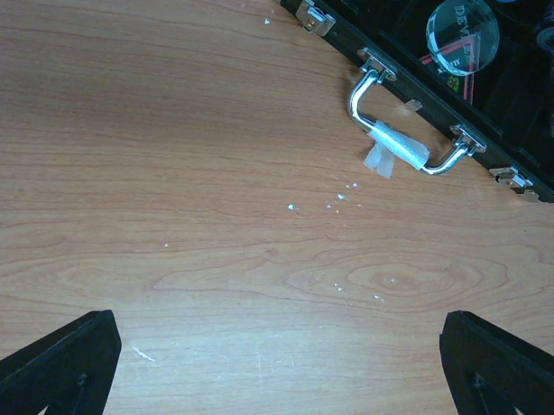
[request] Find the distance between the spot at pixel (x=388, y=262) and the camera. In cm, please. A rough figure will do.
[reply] 29 centimetres
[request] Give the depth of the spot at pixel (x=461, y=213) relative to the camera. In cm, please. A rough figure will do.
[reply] 31 centimetres
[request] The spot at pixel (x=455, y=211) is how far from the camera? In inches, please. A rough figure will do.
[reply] 12 inches
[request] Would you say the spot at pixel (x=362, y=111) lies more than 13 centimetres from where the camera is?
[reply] Yes
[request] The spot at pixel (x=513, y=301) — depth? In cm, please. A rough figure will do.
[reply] 32 centimetres
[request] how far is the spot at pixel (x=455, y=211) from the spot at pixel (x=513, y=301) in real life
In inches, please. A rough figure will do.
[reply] 4 inches
